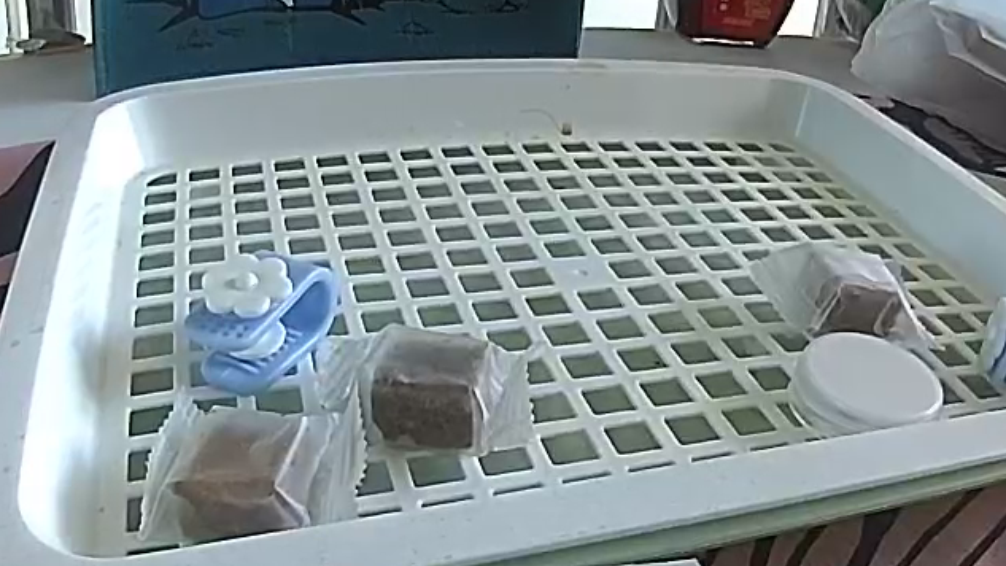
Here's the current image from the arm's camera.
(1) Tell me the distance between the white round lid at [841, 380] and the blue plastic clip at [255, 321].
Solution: Roughly 143mm in a straight line.
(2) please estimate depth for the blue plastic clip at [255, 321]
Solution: Close to 215mm.
